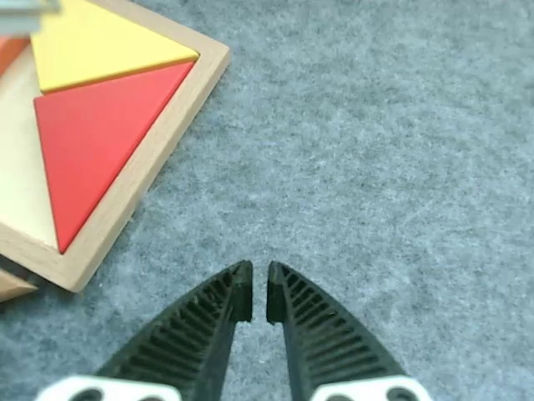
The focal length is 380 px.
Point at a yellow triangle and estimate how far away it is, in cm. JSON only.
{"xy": [84, 45], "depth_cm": 16.5}
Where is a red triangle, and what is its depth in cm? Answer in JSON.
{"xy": [93, 125], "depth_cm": 15.4}
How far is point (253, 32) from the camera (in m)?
0.185
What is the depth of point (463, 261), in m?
0.156
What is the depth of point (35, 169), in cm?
15.4
